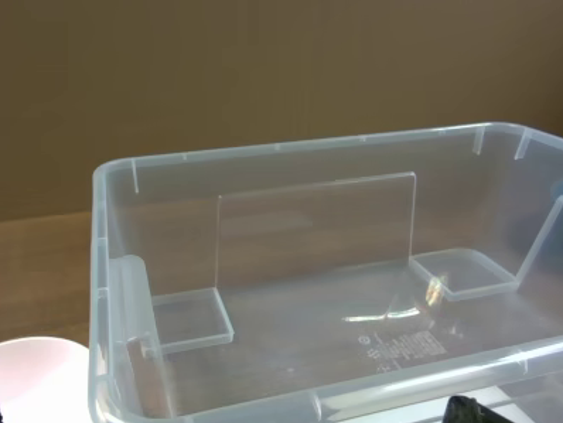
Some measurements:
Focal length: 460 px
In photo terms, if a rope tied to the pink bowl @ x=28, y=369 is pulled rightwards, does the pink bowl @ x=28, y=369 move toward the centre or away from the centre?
toward the centre
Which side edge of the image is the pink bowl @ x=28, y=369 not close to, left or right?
right
